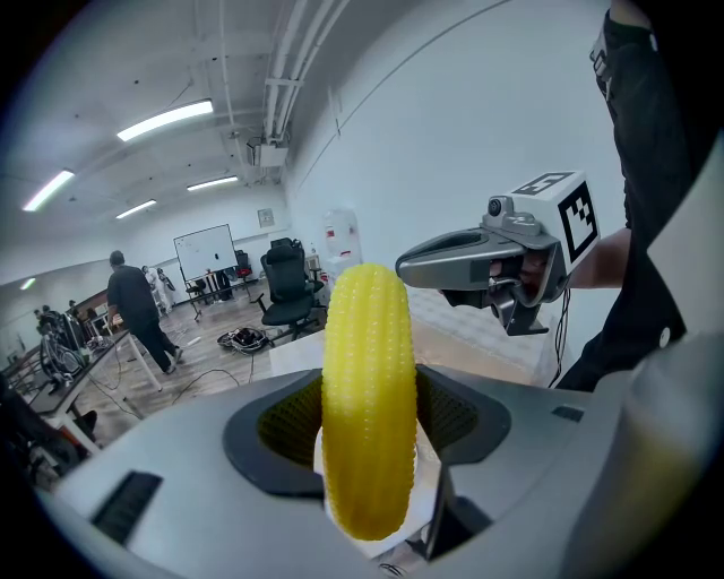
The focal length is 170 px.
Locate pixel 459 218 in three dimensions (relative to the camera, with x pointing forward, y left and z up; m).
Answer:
(0.748, -0.476, 0.333)

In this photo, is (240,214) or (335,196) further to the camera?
(240,214)

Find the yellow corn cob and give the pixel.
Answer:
[367, 340]

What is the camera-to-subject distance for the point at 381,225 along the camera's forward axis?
4.240ft

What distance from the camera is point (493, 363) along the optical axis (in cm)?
35.5

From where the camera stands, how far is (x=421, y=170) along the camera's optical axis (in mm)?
837

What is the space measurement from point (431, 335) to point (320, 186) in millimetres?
2341

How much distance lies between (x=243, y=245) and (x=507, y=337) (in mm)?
5868

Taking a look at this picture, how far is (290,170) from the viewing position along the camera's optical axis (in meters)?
3.257

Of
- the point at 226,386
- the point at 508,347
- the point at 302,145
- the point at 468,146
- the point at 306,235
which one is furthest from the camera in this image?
the point at 306,235

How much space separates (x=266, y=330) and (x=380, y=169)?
231.8 cm

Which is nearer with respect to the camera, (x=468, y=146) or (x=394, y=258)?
(x=468, y=146)

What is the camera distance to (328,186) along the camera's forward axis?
1885 millimetres

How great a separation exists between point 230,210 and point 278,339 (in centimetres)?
442.8

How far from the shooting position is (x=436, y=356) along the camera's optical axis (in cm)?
43.1

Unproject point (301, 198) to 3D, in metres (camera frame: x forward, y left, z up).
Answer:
(3.067, 1.245, 1.746)

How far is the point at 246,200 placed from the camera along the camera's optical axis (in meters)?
4.085

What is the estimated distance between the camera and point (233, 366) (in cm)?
150.4
